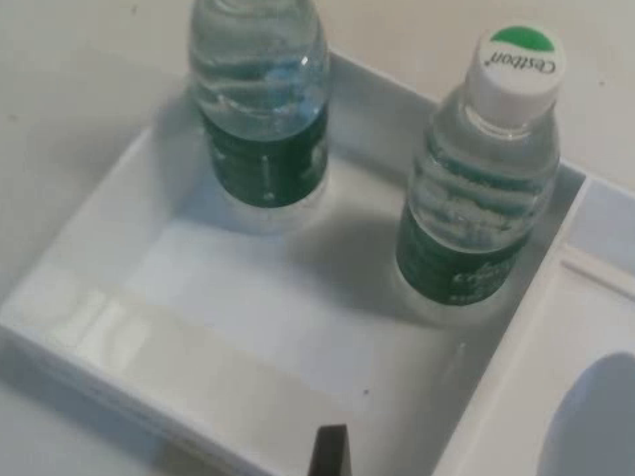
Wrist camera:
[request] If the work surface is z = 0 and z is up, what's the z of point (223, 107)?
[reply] It's 11.5 centimeters up.
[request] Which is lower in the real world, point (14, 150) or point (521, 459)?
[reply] Point (14, 150) is lower.
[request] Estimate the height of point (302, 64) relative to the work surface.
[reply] Its height is 13.2 centimeters.
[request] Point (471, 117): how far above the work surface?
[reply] It's 16.4 centimeters up.
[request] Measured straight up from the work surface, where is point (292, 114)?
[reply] It's 10.9 centimeters up.
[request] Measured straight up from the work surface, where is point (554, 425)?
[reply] It's 7.5 centimeters up.
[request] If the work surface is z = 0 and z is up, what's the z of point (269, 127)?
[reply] It's 10.4 centimeters up.
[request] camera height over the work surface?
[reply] It's 40.3 centimeters up.
